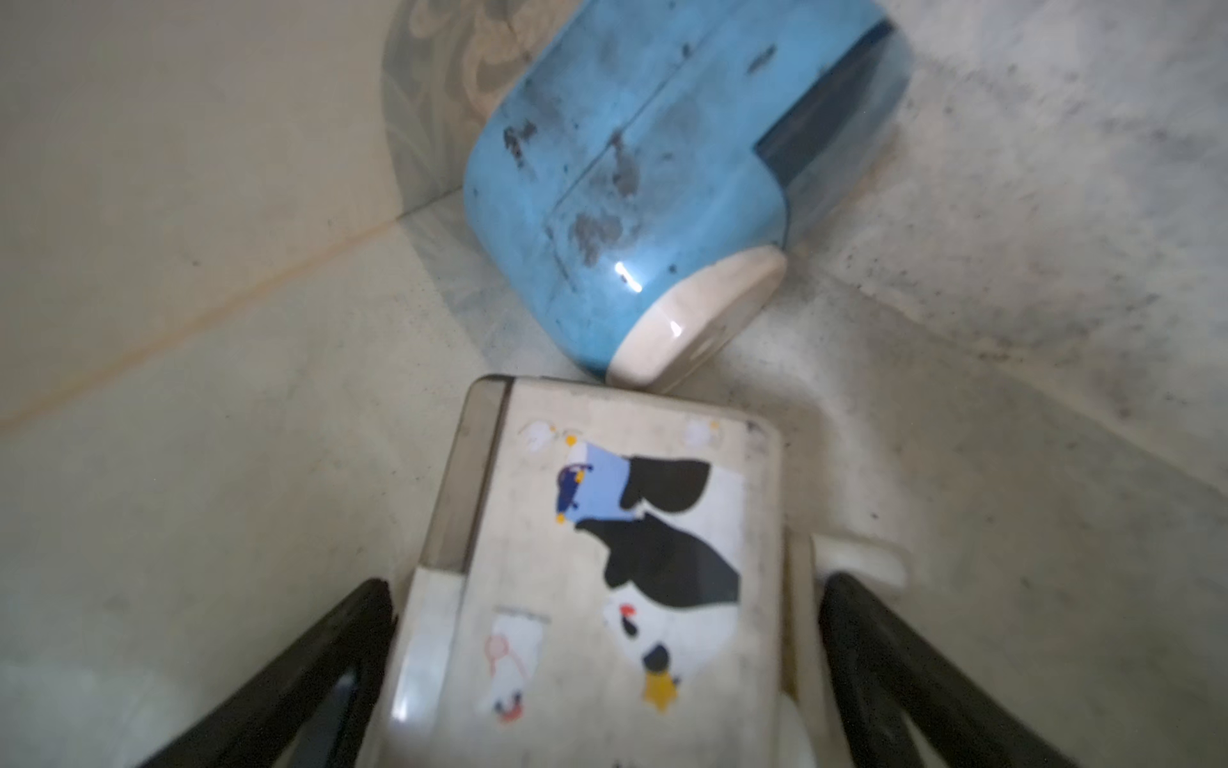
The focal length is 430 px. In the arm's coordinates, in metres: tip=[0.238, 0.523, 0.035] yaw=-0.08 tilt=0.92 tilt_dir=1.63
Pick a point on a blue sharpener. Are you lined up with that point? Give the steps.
Blue sharpener: at (631, 180)
Spot straight below the gripper: (602, 612)
Gap right in the image: about 0.013 m
Gap up in the image: about 0.067 m
Image right, in the arm's axes = (cos(yaw), sin(yaw)) = (cos(-0.08), sin(-0.08)) = (0.997, -0.080)
Image up, in the arm's axes = (-sin(yaw), cos(yaw)) = (0.080, 0.997)
Move = gap right * image right + gap up * image up = 0.013 * (0.997, -0.080) + 0.067 * (0.080, 0.997) = (0.018, 0.066) m
Goal = tip + move = (0.238, 0.523) + (0.018, 0.066) = (0.256, 0.589) m
Distance to move = sqrt(0.018^2 + 0.066^2) = 0.068 m
Lined up (within 0.02 m)? 0.068 >= 0.02, so no
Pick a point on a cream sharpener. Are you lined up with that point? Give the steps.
Cream sharpener: at (599, 532)
Spot straight below the gripper: (602, 612)
Gap right in the image: about 0.004 m
Gap up in the image: about 0.013 m
Image right, in the arm's axes = (cos(yaw), sin(yaw)) = (cos(-0.08), sin(-0.08)) = (0.997, -0.080)
Image up, in the arm's axes = (-sin(yaw), cos(yaw)) = (0.080, 0.997)
Move = gap right * image right + gap up * image up = 0.004 * (0.997, -0.080) + 0.013 * (0.080, 0.997) = (0.005, 0.013) m
Goal = tip + move = (0.238, 0.523) + (0.005, 0.013) = (0.243, 0.536) m
Distance to move = sqrt(0.005^2 + 0.013^2) = 0.014 m
Lined up (within 0.02 m)? 0.014 < 0.02, so yes
